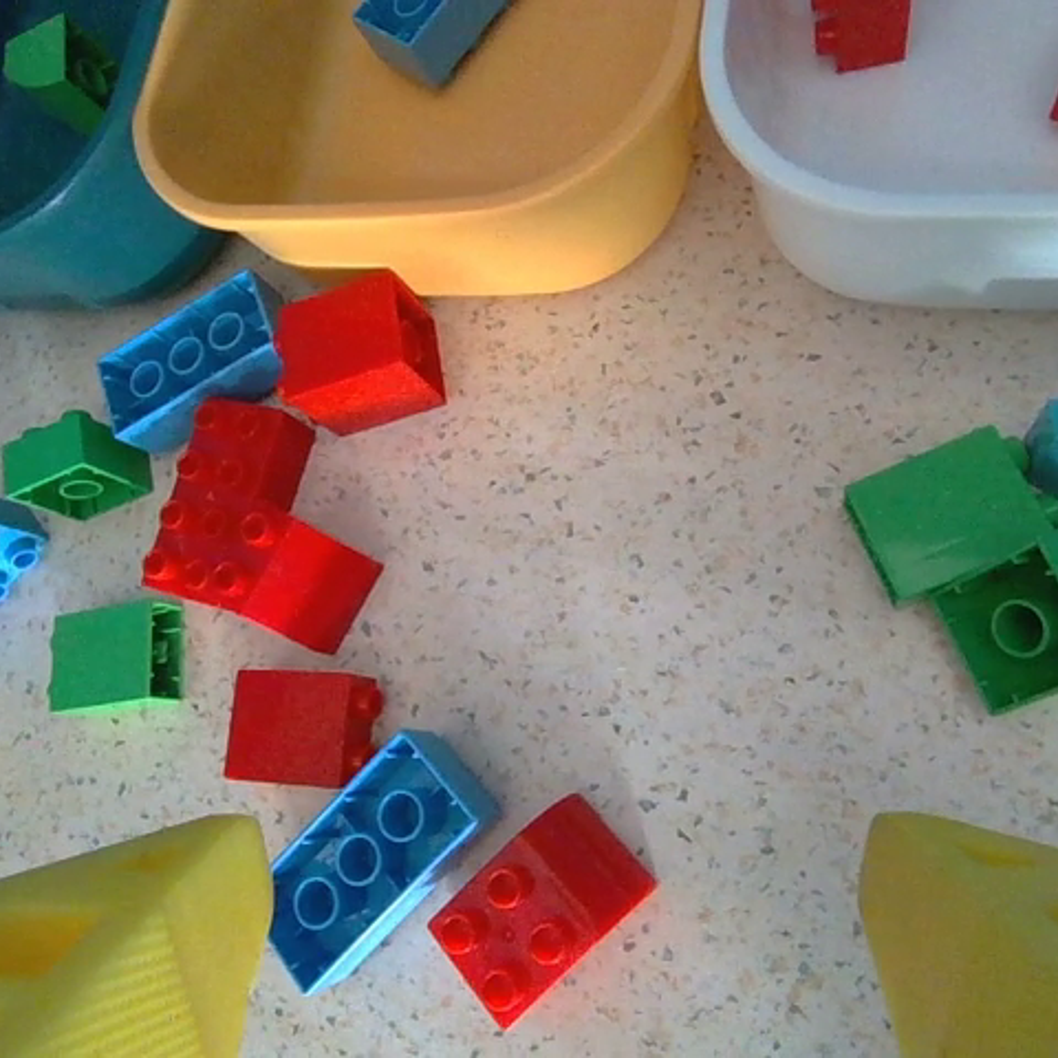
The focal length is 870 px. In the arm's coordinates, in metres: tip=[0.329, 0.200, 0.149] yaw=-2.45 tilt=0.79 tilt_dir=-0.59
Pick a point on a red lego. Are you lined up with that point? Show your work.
Red lego: pixel (558, 887)
Spot straight below the gripper: (712, 821)
Gap right in the picture ~ -0.036 m
Gap up in the picture ~ -0.015 m
Picture right, in the arm's axes = (cos(yaw), sin(yaw)) = (cos(-2.45), sin(-2.45)) = (-0.770, -0.638)
Picture up, in the arm's axes = (-sin(yaw), cos(yaw)) = (0.638, -0.770)
Move = gap right * picture right + gap up * picture up = -0.036 * (-0.770, -0.638) + (-0.015) * (0.638, -0.770) = (0.018, 0.035) m
Target = tip + move = (0.329, 0.200) + (0.018, 0.035) = (0.347, 0.235) m
Distance to move = sqrt(0.018**2 + 0.035**2) = 0.039 m
Lined up (within 0.02 m)? 0.039 >= 0.02, so no
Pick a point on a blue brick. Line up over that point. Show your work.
Blue brick: pixel (382, 843)
Spot straight below the gripper: (712, 821)
Gap right in the picture ~ -0.083 m
Gap up in the picture ~ -0.004 m
Picture right, in the arm's axes = (cos(yaw), sin(yaw)) = (cos(-2.45), sin(-2.45)) = (-0.770, -0.638)
Picture up, in the arm's axes = (-sin(yaw), cos(yaw)) = (0.638, -0.770)
Move = gap right * picture right + gap up * picture up = -0.083 * (-0.770, -0.638) + (-0.004) * (0.638, -0.770) = (0.061, 0.056) m
Target = tip + move = (0.329, 0.200) + (0.061, 0.056) = (0.390, 0.256) m
Distance to move = sqrt(0.061**2 + 0.056**2) = 0.083 m
Lined up to begin with (within 0.02 m)? 0.083 >= 0.02, so no
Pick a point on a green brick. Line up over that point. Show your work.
Green brick: pixel (69, 468)
Spot straight below the gripper: (712, 821)
Gap right in the picture ~ -0.190 m
Gap up in the picture ~ 0.106 m
Picture right, in the arm's axes = (cos(yaw), sin(yaw)) = (cos(-2.45), sin(-2.45)) = (-0.770, -0.638)
Picture up, in the arm's axes = (-sin(yaw), cos(yaw)) = (0.638, -0.770)
Move = gap right * picture right + gap up * picture up = -0.190 * (-0.770, -0.638) + 0.106 * (0.638, -0.770) = (0.214, 0.040) m
Target = tip + move = (0.329, 0.200) + (0.214, 0.040) = (0.543, 0.240) m
Distance to move = sqrt(0.214**2 + 0.040**2) = 0.218 m
Lined up to begin with (within 0.02 m)? 0.218 >= 0.02, so no
